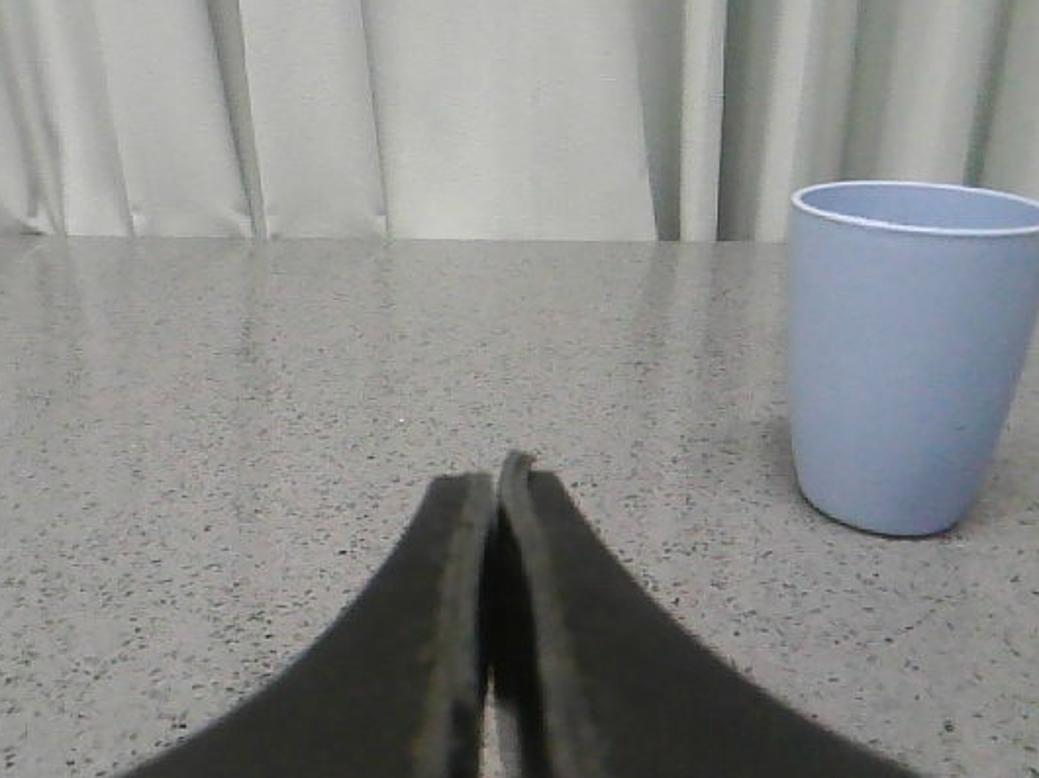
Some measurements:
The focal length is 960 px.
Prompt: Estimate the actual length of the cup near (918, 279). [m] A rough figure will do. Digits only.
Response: 0.12

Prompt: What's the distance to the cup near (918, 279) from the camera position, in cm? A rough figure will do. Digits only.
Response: 28

